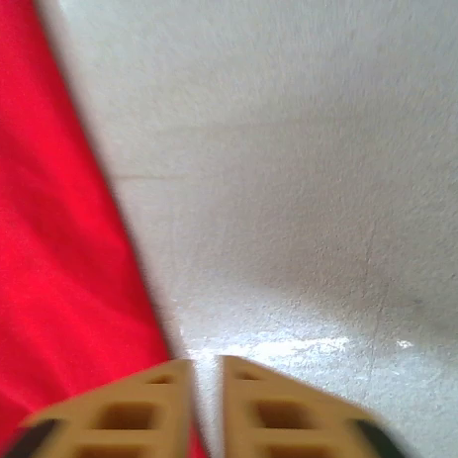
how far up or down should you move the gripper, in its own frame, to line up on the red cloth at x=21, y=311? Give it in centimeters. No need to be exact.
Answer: 3cm down
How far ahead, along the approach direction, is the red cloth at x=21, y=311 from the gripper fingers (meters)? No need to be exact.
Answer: 0.06m
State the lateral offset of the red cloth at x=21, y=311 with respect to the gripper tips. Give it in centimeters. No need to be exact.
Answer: 8cm left
